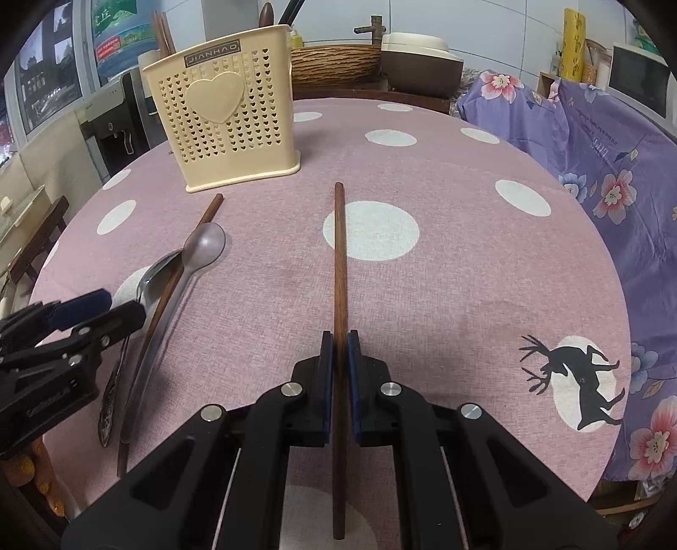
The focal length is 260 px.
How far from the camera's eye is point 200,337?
0.14 metres

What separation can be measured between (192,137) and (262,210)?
0.11 m

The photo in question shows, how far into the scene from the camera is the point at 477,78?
1.707 ft

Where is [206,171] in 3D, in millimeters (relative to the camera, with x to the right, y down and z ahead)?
(-140, -108, 235)

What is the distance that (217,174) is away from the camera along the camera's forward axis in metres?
0.24

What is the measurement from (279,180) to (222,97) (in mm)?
105

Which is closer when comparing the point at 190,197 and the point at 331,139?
the point at 190,197

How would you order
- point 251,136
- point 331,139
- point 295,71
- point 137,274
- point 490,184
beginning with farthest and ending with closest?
point 295,71, point 331,139, point 490,184, point 251,136, point 137,274

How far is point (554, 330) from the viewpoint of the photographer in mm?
124

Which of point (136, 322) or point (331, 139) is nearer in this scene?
point (136, 322)

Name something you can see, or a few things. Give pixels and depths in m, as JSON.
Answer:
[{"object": "pink polka-dot tablecloth", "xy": [465, 262], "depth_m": 0.166}]

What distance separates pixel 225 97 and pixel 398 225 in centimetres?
19.1

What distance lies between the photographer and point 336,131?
1.111 feet

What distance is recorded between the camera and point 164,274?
15.8cm

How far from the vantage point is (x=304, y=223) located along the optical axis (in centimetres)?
19.9

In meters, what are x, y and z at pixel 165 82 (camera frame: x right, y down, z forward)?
(-0.159, -0.175, 0.148)

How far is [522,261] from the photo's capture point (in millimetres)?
164

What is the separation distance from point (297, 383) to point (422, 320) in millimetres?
86
